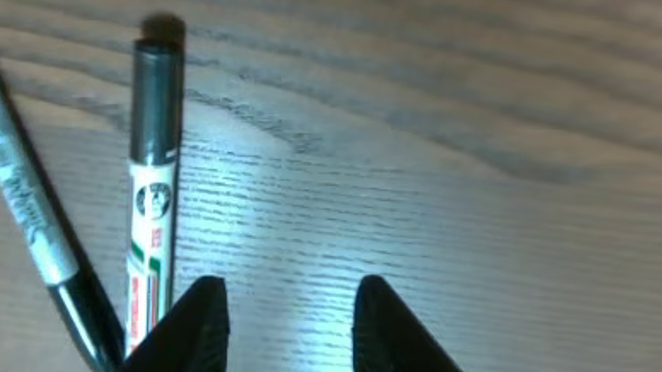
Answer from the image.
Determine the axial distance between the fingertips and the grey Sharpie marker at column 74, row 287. approx. 3.0 inches
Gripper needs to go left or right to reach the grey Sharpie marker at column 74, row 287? left
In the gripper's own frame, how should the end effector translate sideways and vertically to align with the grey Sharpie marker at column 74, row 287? left by 2.9 inches, down by 2.7 inches
